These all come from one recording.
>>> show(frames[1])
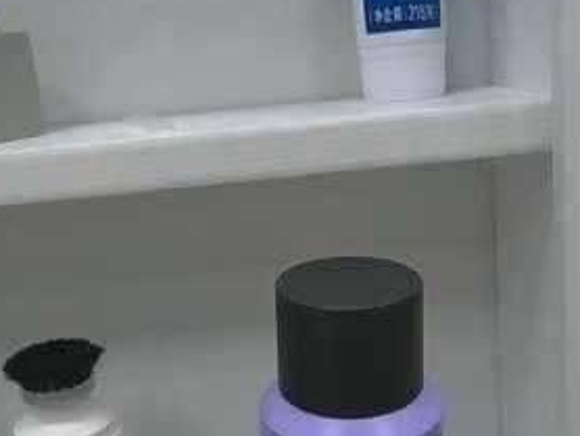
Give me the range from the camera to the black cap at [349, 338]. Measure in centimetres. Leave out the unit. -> 16.8
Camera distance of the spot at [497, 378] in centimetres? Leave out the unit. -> 37.4
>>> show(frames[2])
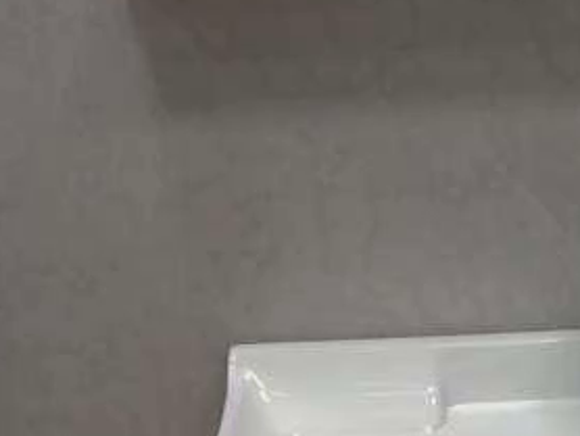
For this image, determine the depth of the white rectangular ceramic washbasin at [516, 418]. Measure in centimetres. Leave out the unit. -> 80.6
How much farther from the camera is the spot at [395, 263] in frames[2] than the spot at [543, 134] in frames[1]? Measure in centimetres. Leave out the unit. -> 57.3
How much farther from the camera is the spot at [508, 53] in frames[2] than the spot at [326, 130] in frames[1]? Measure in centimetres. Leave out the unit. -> 52.8
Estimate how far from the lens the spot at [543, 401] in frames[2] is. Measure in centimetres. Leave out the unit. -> 82.8
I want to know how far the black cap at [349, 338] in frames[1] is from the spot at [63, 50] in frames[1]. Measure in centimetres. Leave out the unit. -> 22.0
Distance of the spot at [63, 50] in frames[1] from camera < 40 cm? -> yes
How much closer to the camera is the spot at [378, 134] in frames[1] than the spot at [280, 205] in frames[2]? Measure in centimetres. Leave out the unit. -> 56.1
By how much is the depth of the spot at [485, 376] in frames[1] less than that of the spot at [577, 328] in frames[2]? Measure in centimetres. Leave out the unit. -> 47.6
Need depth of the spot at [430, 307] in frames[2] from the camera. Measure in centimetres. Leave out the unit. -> 84.7
